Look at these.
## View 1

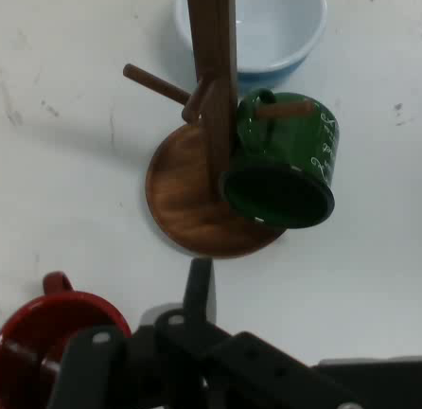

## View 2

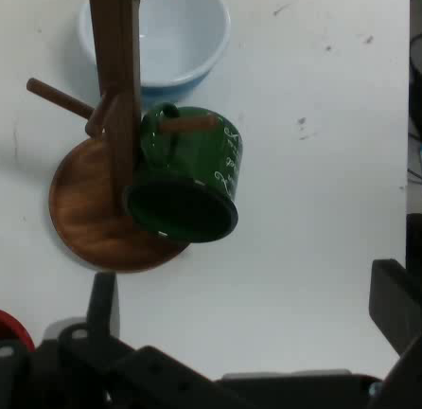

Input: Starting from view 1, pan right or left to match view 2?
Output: right
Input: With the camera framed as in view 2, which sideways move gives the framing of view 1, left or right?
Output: left
